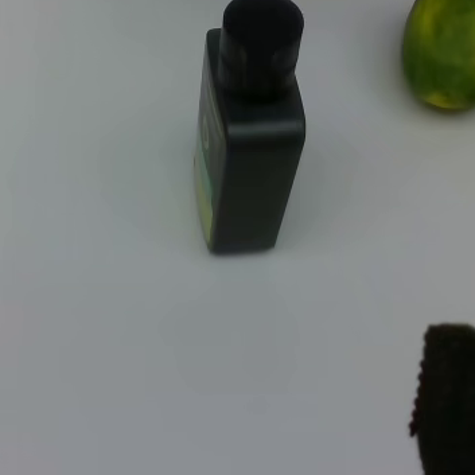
gripper tip distance to the green fruit at pixel column 462, row 42 = 0.360 meters.
fingertips → the pump bottle at pixel column 249, row 141 = 0.218 meters.
